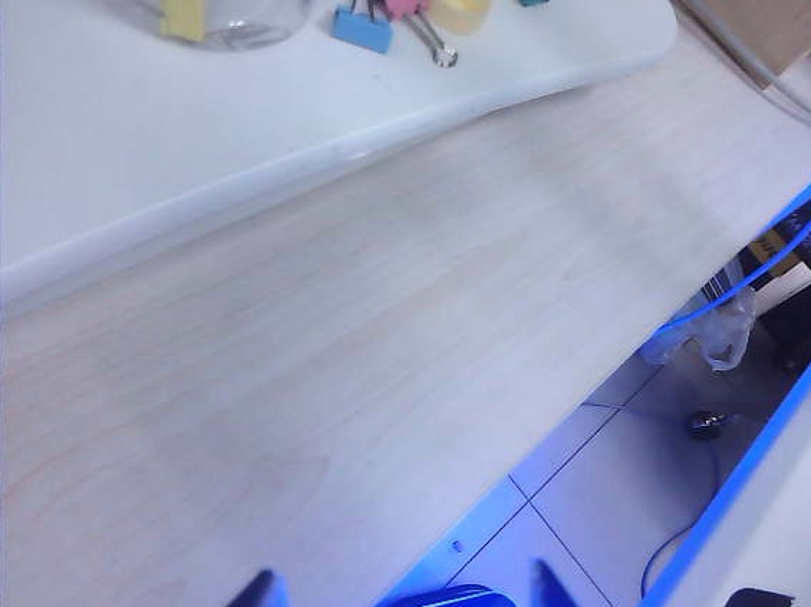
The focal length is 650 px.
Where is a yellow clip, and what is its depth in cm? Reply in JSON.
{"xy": [178, 26], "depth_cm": 25.5}
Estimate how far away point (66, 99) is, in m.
0.227
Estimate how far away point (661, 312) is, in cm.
39.1
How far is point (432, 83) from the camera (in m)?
0.310
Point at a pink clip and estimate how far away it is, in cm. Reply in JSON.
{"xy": [398, 2], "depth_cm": 31.5}
